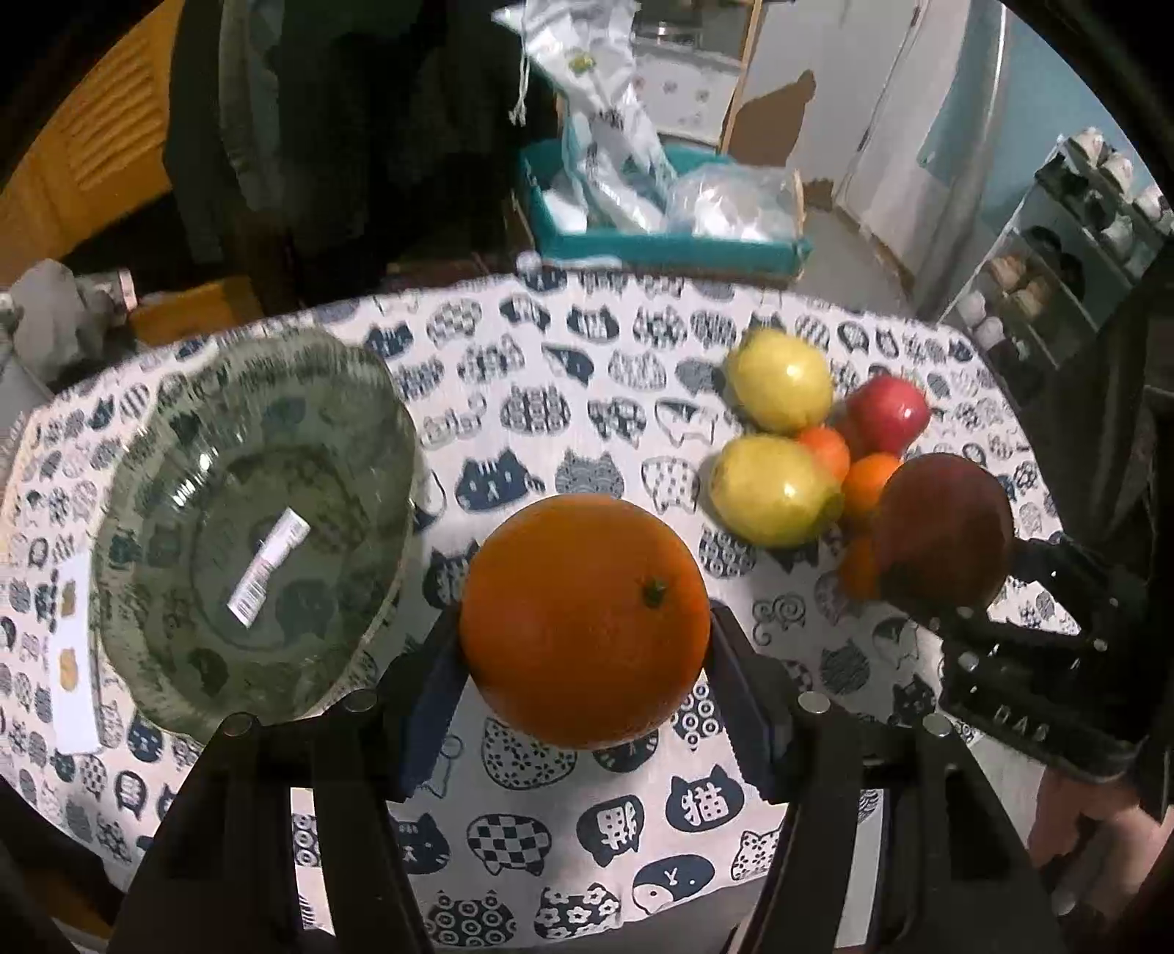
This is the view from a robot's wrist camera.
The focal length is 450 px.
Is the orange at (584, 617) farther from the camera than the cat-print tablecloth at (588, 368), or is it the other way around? cat-print tablecloth
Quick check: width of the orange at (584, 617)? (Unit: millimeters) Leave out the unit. 58
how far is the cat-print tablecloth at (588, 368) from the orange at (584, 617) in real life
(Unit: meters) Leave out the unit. 0.234
